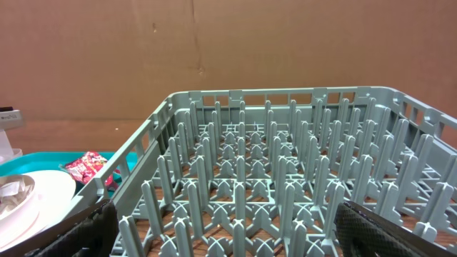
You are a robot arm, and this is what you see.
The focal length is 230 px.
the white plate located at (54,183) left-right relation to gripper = left
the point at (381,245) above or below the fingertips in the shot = below
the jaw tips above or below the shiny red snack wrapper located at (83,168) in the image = below
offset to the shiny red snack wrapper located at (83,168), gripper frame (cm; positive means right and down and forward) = [-25.6, 16.4, 26.7]
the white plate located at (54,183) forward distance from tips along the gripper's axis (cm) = 23.0
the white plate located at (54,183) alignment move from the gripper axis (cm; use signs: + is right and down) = [-28.3, 16.7]
